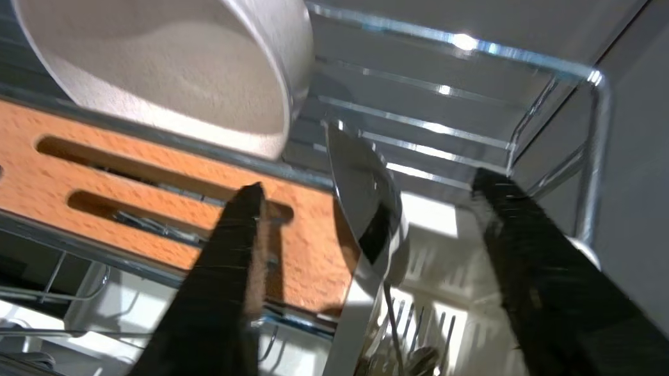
[INFO] camera depth of the off-white bowl at [163, 55]: 20.8 cm
[INFO] the spot at pixel [534, 11] depth (from camera): 28.2 cm
[INFO] the slotted bamboo strip at [143, 189] depth estimate: 16.1 cm
[INFO] est. distance the spot at pixel [446, 6] to the slotted bamboo strip at [143, 189]: 24.6 cm
[INFO] d_depth(the spot at pixel [134, 104], the spot at pixel [165, 252]): 6.5 cm
[INFO] the spot at pixel [145, 137] distance from lens: 16.9 cm
[INFO] the spot at pixel [281, 282] distance from lens: 14.5 cm
[INFO] less depth (the spot at pixel [446, 6] vs the spot at pixel [111, 169]): The spot at pixel [111, 169]
